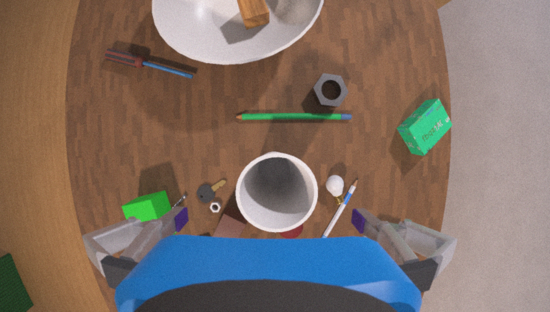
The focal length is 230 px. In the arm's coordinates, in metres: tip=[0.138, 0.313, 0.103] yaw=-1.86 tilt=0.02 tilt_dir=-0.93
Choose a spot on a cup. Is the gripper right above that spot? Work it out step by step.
Cup: at (276, 192)
Spot straight below the gripper: (269, 173)
Error right in the image ≈ 0.008 m
Error up in the image ≈ -0.017 m
Image right, in the arm's axes = (cos(yaw), sin(yaw)) = (cos(-1.86), sin(-1.86)) = (-0.285, -0.958)
Image up, in the arm's axes = (-sin(yaw), cos(yaw)) = (0.958, -0.285)
Move = error right × image right + error up × image up = 0.008 × (-0.285, -0.958) + (-0.017) × (0.958, -0.285) = (-0.019, -0.003) m
Goal = tip + move = (0.138, 0.313) + (-0.019, -0.003) = (0.119, 0.310) m
Distance to move = √((-0.019)² + (-0.003)²) = 0.019 m
Lined up (within 0.02 m)? 0.019 < 0.02, so yes
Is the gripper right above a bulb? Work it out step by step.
Bulb: at (336, 188)
Spot straight below the gripper: (269, 173)
Error right in the image ≈ 0.081 m
Error up in the image ≈ -0.014 m
Image right, in the arm's axes = (cos(yaw), sin(yaw)) = (cos(-1.86), sin(-1.86)) = (-0.285, -0.958)
Image up, in the arm's axes = (-sin(yaw), cos(yaw)) = (0.958, -0.285)
Move = error right × image right + error up × image up = 0.081 × (-0.285, -0.958) + (-0.014) × (0.958, -0.285) = (-0.036, -0.074) m
Goal = tip + move = (0.138, 0.313) + (-0.036, -0.074) = (0.102, 0.239) m
Distance to move = √((-0.036)² + (-0.074)²) = 0.082 m
Lined up (within 0.02 m)? 0.082 ≥ 0.02, so no
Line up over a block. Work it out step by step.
Block: at (230, 224)
Spot straight below the gripper: (269, 173)
Error right in the image ≈ -0.047 m
Error up in the image ≈ -0.059 m
Image right, in the arm's axes = (cos(yaw), sin(yaw)) = (cos(-1.86), sin(-1.86)) = (-0.285, -0.958)
Image up, in the arm's axes = (-sin(yaw), cos(yaw)) = (0.958, -0.285)
Move = error right × image right + error up × image up = -0.047 × (-0.285, -0.958) + (-0.059) × (0.958, -0.285) = (-0.043, 0.062) m
Goal = tip + move = (0.138, 0.313) + (-0.043, 0.062) = (0.095, 0.375) m
Distance to move = √((-0.043)² + 0.062²) = 0.075 m
Lined up before the move (within 0.02 m)? 0.075 ≥ 0.02, so no
